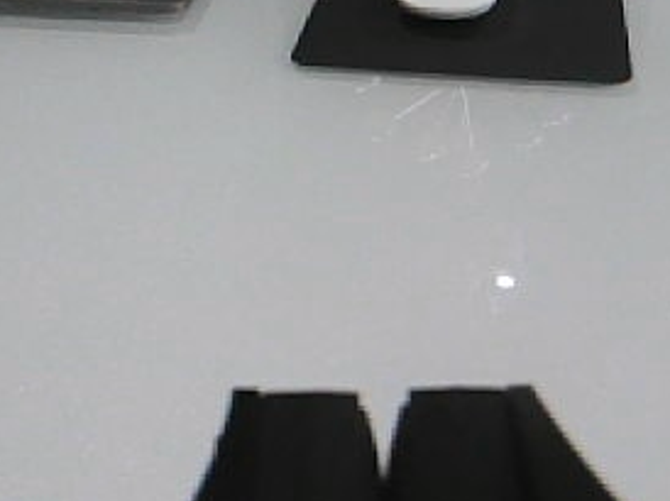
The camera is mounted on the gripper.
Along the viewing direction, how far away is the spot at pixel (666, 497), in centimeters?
about 34.5 cm
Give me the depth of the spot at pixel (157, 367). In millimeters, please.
about 393 mm
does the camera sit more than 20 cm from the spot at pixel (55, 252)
yes
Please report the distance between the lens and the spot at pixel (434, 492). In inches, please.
about 4.0 in
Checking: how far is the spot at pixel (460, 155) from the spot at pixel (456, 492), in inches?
about 16.2 in
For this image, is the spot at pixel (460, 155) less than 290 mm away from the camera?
no
